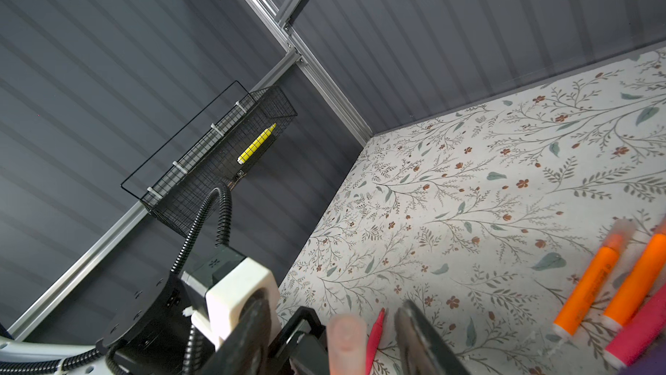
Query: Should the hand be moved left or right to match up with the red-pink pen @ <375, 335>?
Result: right
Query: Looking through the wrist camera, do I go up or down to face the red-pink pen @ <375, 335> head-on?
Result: down
